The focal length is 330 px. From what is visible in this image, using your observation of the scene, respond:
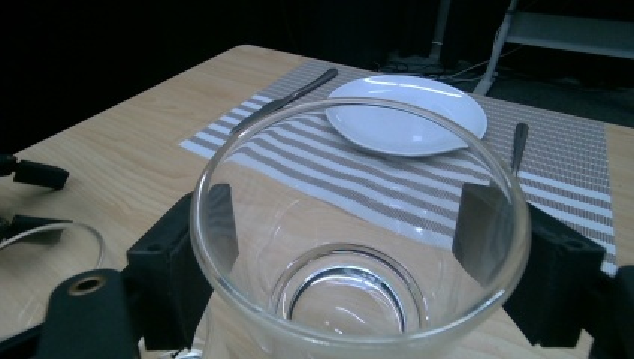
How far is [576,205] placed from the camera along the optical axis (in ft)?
1.014

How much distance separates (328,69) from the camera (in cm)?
55.4

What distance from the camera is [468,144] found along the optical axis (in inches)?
3.57

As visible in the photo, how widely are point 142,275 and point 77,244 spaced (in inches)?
11.16

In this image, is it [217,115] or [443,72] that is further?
[443,72]

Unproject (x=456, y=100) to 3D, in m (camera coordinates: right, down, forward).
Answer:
(0.191, -0.108, 0.437)

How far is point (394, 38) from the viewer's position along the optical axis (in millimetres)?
2089

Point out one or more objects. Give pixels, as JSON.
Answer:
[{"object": "glass", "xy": [359, 225]}]

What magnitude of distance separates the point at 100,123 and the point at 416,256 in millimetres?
476

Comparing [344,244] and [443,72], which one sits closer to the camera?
[344,244]

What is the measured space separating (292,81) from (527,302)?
49.4 cm

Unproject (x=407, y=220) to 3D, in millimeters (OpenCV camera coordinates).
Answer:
(37, 16, 130)

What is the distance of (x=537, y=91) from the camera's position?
1.798 m

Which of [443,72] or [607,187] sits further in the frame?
[443,72]

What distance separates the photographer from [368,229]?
147mm

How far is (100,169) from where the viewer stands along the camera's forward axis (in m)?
0.373

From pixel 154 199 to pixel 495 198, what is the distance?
329 millimetres

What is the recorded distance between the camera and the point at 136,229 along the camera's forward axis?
304mm
